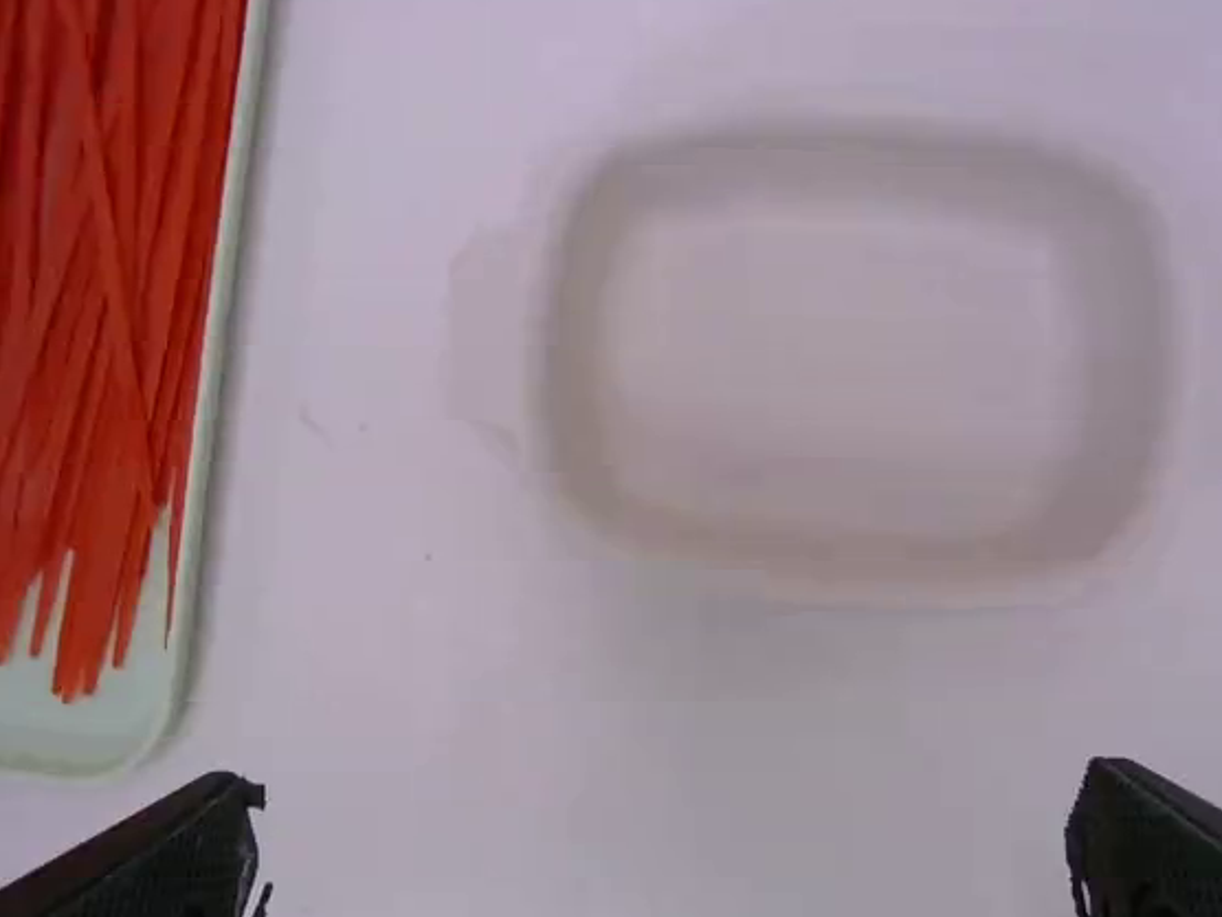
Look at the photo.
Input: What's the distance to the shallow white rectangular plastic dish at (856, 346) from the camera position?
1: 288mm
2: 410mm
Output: 1: 288mm
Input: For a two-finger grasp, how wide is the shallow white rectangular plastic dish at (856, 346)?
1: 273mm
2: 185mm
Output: 2: 185mm
